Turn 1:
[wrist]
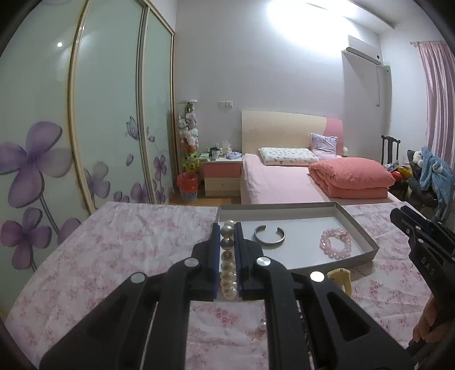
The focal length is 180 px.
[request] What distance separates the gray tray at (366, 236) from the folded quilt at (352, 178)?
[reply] Straight line: 99 cm.
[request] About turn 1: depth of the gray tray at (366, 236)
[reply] That's 27 cm.
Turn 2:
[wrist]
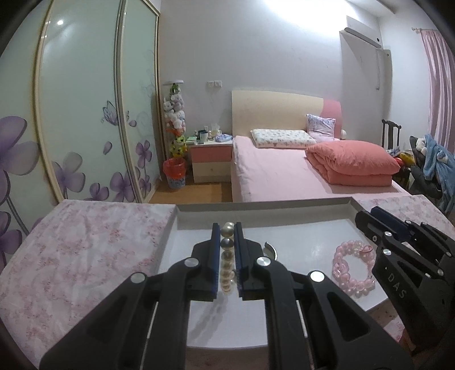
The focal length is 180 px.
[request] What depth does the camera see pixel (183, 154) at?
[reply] Roughly 192 cm.
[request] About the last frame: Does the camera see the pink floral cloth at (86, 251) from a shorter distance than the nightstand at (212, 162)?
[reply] yep
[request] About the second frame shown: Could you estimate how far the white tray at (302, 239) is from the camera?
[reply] The white tray at (302, 239) sits about 24 cm away.
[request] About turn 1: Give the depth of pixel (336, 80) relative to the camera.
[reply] It's about 178 cm away.
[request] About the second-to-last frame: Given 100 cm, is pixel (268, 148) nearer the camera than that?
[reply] nope
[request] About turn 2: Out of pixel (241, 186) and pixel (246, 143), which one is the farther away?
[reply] I think pixel (246, 143).
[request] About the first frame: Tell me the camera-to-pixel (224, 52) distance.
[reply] The camera is 175 cm from pixel (224, 52).
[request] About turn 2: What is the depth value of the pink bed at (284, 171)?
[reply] 119 cm.
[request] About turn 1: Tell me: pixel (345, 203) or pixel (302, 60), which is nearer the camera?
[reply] That would be pixel (345, 203).
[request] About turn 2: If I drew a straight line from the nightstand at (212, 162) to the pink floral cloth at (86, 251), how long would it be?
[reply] My estimate is 168 cm.
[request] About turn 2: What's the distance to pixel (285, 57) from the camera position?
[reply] 159 cm from the camera.
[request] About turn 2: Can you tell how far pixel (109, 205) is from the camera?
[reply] Pixel (109, 205) sits about 32 cm away.
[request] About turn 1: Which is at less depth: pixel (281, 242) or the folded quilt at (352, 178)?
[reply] pixel (281, 242)
